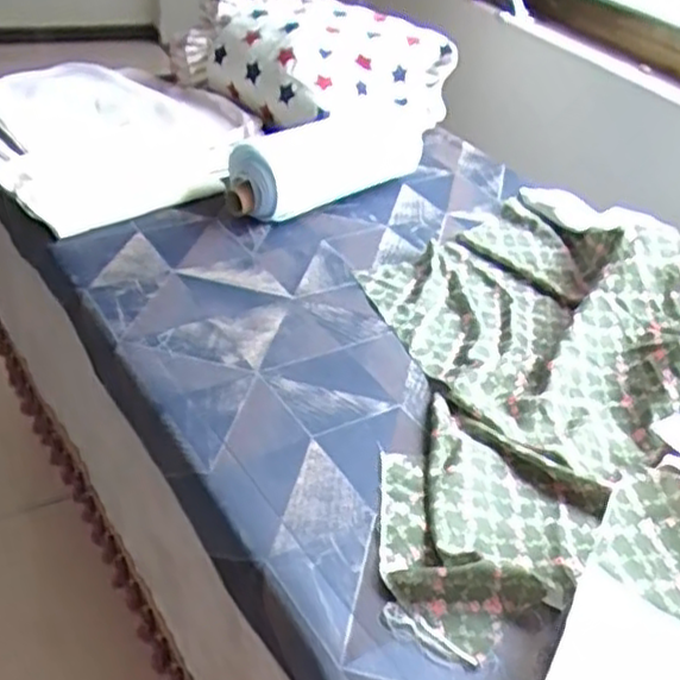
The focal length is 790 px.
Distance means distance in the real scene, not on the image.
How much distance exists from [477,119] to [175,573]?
109.0 centimetres

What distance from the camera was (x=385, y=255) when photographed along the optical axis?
1242 millimetres

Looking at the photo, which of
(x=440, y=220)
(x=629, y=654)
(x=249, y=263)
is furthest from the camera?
(x=440, y=220)

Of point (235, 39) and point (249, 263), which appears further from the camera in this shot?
point (235, 39)

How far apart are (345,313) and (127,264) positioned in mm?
320

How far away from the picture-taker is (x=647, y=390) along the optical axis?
0.968 meters

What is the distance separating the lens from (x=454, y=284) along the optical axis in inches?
45.47

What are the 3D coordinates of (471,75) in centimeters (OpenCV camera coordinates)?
(26.5, -53.3, 159.6)

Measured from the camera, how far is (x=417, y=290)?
1.153 m

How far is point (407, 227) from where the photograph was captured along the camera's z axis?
1319 millimetres

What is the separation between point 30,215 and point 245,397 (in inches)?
20.09

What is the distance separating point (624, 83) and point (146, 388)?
4.043ft

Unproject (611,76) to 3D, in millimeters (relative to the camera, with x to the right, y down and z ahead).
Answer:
(562, -545, 1636)

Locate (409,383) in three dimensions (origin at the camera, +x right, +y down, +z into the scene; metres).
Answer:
(0.087, 0.054, 0.992)

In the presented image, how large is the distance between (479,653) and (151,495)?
0.596 meters

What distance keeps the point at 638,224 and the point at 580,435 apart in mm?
404

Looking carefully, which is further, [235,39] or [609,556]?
[235,39]

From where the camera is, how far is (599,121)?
1710 millimetres

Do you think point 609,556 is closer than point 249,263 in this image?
Yes

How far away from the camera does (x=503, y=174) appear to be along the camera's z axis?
1.503 meters

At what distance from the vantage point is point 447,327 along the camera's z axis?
1086 mm

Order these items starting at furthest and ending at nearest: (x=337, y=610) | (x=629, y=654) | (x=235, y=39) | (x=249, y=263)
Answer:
(x=235, y=39) → (x=249, y=263) → (x=337, y=610) → (x=629, y=654)

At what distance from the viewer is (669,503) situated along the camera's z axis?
75.5cm
